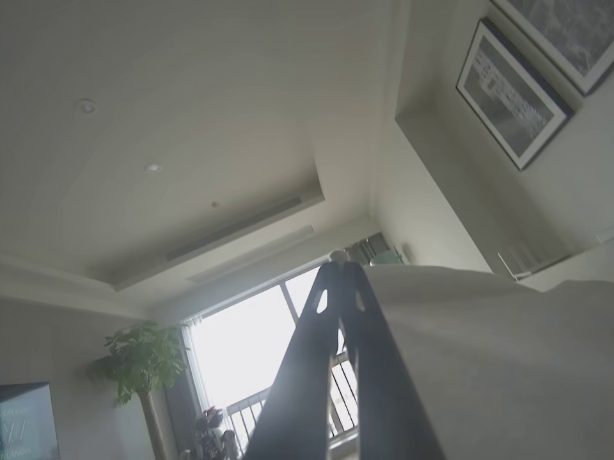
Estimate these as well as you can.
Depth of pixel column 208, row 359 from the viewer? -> 3.15 m
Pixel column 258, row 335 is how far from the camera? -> 3.18 m
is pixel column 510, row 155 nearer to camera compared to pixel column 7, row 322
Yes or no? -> yes
